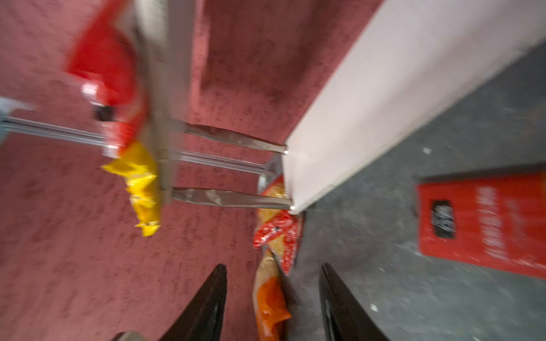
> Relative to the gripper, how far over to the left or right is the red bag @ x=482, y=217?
Right: 0.216 metres.
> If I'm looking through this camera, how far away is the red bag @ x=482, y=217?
~0.193 metres.
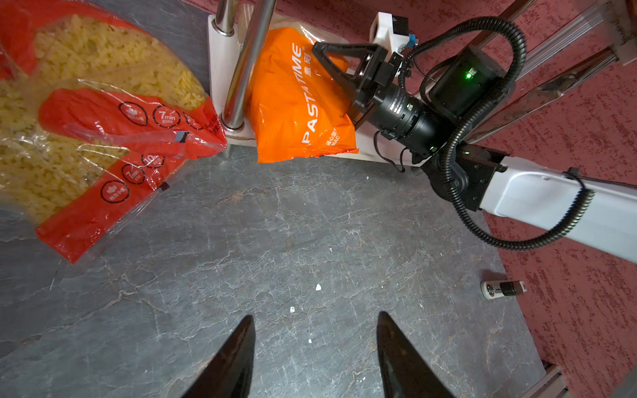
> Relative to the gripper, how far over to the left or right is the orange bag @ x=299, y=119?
Left: 0.015 metres.
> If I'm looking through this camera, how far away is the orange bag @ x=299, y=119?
~0.251 metres.
